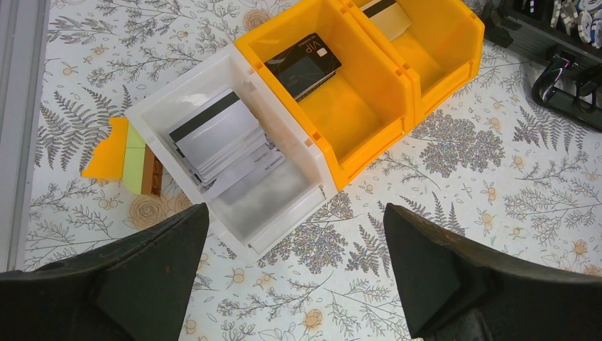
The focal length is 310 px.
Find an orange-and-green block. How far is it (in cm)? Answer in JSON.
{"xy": [124, 161], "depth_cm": 30.5}
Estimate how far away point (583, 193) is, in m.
0.406
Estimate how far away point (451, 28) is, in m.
0.361
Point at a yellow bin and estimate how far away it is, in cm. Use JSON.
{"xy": [354, 115], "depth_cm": 37.8}
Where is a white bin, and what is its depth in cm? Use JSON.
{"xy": [251, 223], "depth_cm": 34.0}
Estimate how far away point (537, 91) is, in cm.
40.8
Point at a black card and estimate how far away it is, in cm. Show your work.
Location: (304, 65)
Edges: (290, 46), (319, 84)
Apparent size = √((319 - 290)² + (84 - 46)²) = 48 px
True size ≈ 5.7 cm
Distance = focal length × true size / apparent size = 310 × 5.7 / 48 = 36.8 cm
